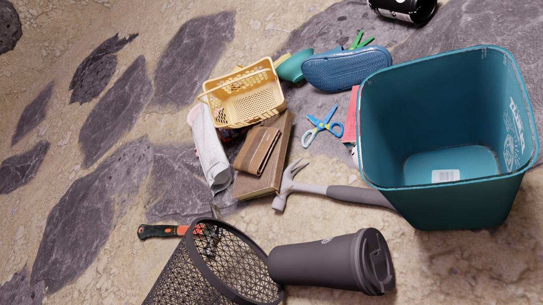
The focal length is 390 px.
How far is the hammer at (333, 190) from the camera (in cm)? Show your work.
Edges: (271, 208), (395, 209)
Real size across the line of sight: about 24.6 cm
Size in pixels = sqrt((395 - 271)^2 + (209 - 208)^2) = 124 px
Distance from the camera = focal length * real size / size in pixels = 390 * 24.6 / 124 = 77.4 cm
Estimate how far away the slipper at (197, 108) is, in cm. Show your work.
Edges: (187, 122), (222, 107)
Real size across the line of sight: about 11.5 cm
Size in pixels = sqrt((222 - 187)^2 + (122 - 107)^2) = 38 px
Distance from the camera = focal length * real size / size in pixels = 390 * 11.5 / 38 = 118.0 cm
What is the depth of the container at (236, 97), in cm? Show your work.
Edges: (198, 99), (275, 68)
Real size across the line of sight: about 19.8 cm
Size in pixels = sqrt((275 - 198)^2 + (99 - 68)^2) = 83 px
Distance from the camera = focal length * real size / size in pixels = 390 * 19.8 / 83 = 93.0 cm
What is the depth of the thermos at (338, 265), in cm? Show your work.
Edges: (269, 276), (389, 252)
Real size across the line of sight: about 21.5 cm
Size in pixels = sqrt((389 - 269)^2 + (276 - 252)^2) = 122 px
Distance from the camera = focal length * real size / size in pixels = 390 * 21.5 / 122 = 68.7 cm
